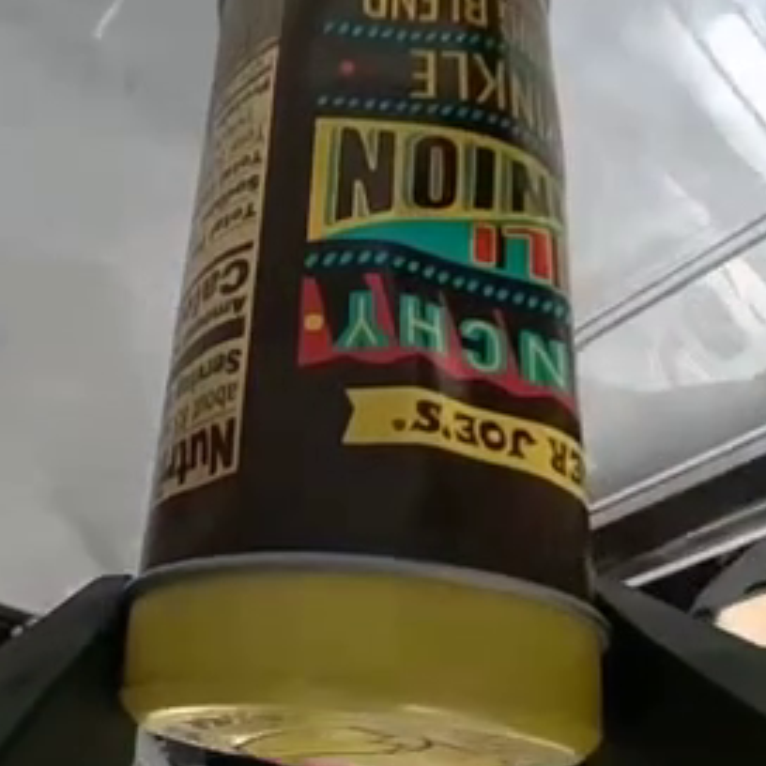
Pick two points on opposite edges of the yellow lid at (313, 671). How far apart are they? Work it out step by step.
Actual span ~ 4.6 cm
Edge pixels: (128, 664), (598, 682)
Span in pixels = sqrt((598 - 128)**2 + (682 - 664)**2) = 470 px
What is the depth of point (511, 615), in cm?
8.4
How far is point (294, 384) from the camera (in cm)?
9.2
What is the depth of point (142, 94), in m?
0.182
